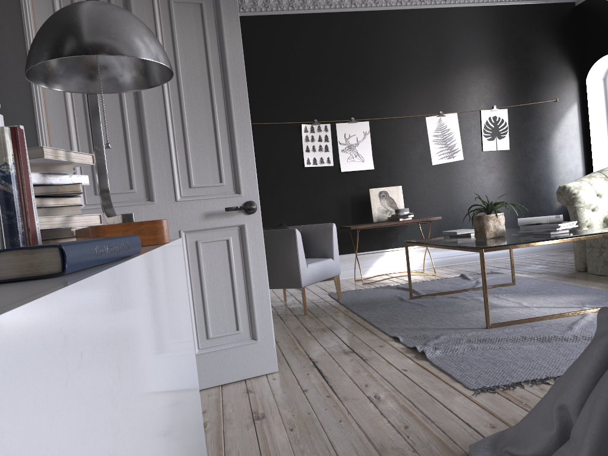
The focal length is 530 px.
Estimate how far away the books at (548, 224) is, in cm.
410.1
